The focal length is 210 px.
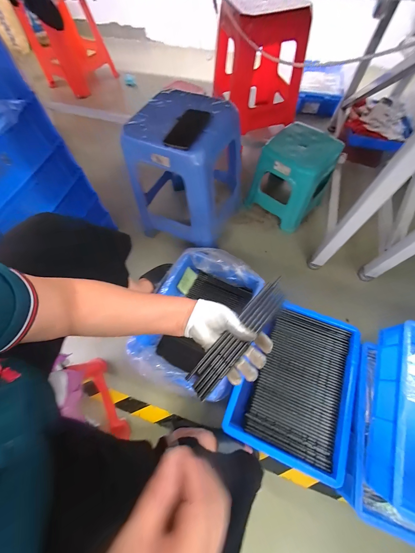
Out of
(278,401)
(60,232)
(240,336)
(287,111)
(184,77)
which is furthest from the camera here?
(184,77)

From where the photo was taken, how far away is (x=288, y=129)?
30.94 inches

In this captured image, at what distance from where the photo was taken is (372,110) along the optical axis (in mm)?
880

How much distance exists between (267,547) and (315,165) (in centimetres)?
140.7

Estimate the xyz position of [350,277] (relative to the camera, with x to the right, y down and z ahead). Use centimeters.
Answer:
(58.2, 0.5, 85.9)

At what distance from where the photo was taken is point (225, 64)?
3.421ft

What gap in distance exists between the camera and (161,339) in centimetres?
73.8

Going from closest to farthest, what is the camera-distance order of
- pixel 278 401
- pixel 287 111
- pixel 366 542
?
pixel 278 401
pixel 366 542
pixel 287 111

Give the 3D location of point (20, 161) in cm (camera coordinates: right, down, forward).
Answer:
(-47.6, -29.4, 53.6)

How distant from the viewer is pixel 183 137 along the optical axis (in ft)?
1.95

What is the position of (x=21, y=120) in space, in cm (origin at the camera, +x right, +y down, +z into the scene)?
(-44.9, -37.5, 50.6)

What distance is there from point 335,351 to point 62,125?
5.964 feet

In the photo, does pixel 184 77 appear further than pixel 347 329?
Yes

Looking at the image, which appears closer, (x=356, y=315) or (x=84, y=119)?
(x=356, y=315)

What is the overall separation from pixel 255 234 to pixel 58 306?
2.668 ft

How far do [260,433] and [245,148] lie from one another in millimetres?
1168

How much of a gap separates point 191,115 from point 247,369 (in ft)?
2.17

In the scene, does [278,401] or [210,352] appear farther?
[278,401]

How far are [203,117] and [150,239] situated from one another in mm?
524

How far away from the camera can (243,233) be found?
0.93m

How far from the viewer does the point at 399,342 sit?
1.831ft

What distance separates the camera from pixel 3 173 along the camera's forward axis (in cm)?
51.2

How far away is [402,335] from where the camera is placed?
548 millimetres
